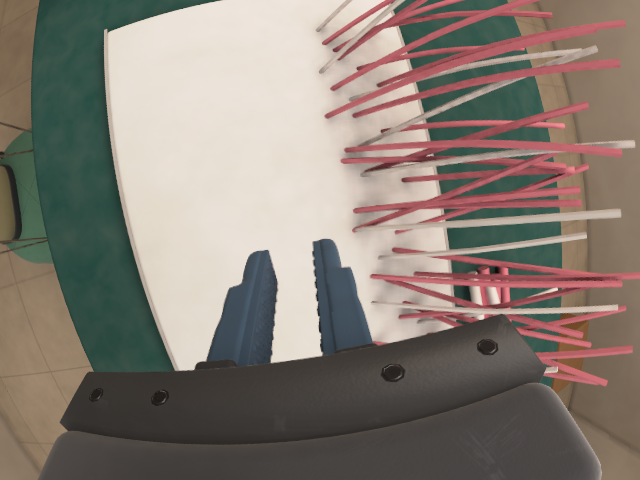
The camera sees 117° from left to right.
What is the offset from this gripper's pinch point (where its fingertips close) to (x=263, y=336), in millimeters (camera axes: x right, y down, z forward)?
(-7, 22, -48)

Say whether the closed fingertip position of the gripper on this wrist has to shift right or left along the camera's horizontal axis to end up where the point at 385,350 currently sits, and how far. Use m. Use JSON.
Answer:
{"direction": "right", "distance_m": 0.026}

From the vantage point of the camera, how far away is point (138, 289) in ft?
1.321

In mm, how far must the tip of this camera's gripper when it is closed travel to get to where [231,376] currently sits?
92

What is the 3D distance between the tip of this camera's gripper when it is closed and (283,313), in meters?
0.298

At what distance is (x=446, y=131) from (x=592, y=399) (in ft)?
9.052

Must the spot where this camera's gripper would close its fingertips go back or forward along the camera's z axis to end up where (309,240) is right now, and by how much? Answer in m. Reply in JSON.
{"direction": "forward", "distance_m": 0.277}

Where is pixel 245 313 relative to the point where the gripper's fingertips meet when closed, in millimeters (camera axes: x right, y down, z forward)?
(-13, 14, -49)

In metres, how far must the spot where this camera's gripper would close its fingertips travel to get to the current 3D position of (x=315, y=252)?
0.020

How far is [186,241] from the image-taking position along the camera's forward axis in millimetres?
393

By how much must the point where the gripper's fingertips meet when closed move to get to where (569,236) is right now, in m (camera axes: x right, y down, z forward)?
(0.262, -0.015, 0.092)

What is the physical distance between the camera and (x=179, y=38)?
0.354 meters

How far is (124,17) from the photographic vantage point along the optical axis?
343mm

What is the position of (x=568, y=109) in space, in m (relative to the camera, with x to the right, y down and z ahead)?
(0.245, -0.129, 0.221)

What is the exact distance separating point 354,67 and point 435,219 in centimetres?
25.2

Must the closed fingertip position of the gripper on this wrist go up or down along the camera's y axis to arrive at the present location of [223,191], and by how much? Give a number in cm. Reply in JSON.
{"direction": "up", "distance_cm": 7.5}

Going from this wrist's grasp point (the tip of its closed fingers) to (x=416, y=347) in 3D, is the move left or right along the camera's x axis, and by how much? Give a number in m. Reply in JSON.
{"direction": "right", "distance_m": 0.033}

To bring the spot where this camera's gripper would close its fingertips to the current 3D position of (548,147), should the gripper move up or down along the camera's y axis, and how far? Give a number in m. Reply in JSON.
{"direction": "up", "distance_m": 0.097}

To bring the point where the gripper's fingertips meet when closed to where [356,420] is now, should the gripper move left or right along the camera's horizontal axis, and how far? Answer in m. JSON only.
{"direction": "right", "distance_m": 0.019}

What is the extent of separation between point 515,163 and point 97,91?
1.912 feet
